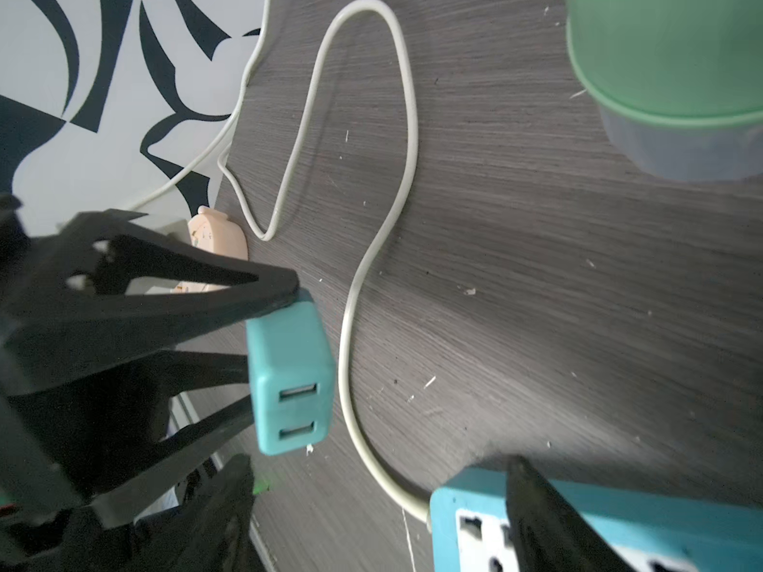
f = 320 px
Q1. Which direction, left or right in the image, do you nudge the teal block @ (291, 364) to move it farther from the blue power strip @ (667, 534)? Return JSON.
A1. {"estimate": "left"}

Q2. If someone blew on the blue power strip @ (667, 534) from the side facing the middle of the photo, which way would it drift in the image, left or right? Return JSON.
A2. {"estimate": "right"}

